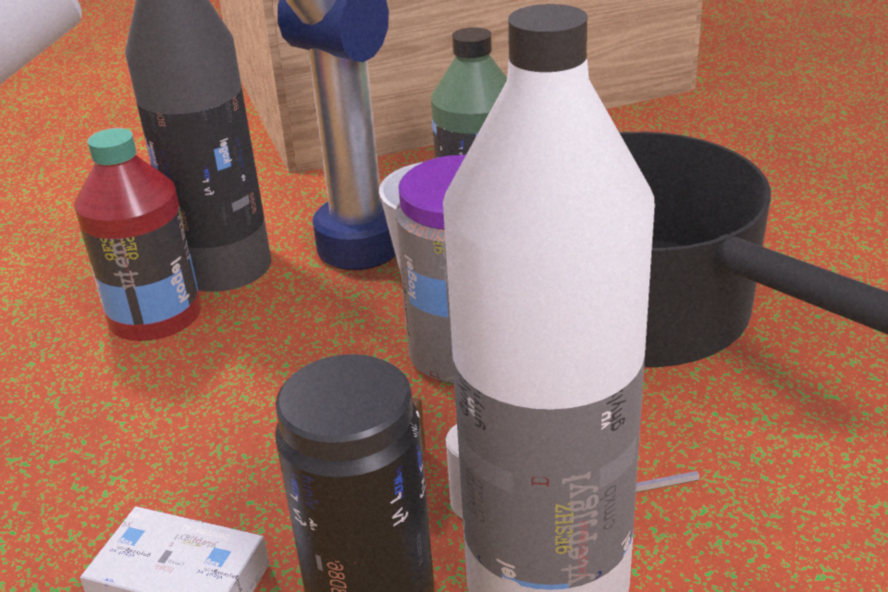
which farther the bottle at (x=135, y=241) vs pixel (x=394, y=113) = Pixel (x=394, y=113).
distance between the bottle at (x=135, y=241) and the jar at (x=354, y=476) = 33.1 cm.
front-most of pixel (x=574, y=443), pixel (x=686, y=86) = Pixel (x=574, y=443).
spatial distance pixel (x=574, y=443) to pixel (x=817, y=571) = 19.4 cm.
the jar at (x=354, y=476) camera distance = 47.4 cm.
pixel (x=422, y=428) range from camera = 65.2 cm.
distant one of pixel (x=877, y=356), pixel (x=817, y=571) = Pixel (x=877, y=356).
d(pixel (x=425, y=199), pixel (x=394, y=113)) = 35.5 cm.
